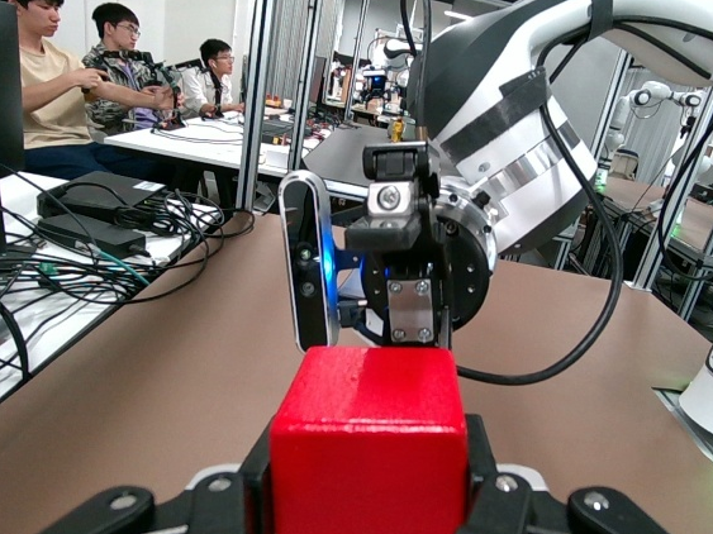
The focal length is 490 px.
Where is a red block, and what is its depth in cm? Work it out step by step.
Position in the image: (367, 429)
Edge pixels: (270, 449), (466, 449)
Apparent size = 466 - 270 = 196 px
Actual size: about 4.7 cm
Distance from the camera = focal length * actual size / apparent size = 490 * 4.7 / 196 = 11.8 cm
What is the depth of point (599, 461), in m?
0.684
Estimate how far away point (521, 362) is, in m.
0.911
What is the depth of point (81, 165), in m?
2.591
